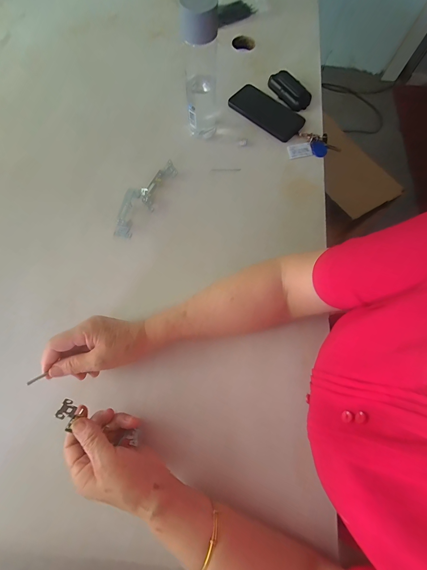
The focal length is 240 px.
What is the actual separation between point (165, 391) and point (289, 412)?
0.189 meters

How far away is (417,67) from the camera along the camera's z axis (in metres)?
1.739

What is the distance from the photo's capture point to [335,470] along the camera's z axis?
0.242 meters

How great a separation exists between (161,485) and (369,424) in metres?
0.241

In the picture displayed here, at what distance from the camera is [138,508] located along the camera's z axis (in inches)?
10.45

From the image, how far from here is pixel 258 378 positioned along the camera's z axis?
384 millimetres

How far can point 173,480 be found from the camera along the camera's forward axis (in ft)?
1.031

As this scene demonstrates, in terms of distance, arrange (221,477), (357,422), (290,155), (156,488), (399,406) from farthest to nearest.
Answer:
(290,155), (221,477), (156,488), (357,422), (399,406)

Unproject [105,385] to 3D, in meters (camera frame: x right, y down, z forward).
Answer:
(-0.175, 0.164, 0.393)

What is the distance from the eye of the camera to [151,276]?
1.492 feet

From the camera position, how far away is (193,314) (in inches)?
13.67

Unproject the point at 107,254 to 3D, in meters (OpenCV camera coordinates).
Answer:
(-0.194, -0.057, 0.442)

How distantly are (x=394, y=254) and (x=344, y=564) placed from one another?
1.248ft

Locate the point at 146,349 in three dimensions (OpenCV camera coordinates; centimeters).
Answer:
(-9.4, 9.1, 34.0)

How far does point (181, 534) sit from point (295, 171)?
58.9 cm

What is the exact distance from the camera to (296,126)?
54.6cm

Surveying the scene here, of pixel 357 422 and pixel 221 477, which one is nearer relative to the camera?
pixel 357 422

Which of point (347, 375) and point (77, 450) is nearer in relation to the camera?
point (347, 375)

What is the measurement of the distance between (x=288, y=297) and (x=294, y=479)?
249mm

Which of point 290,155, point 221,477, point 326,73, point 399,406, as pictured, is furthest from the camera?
point 326,73

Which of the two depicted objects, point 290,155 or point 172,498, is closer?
point 172,498

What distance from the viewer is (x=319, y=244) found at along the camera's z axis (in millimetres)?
456

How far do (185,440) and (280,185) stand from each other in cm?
47.7
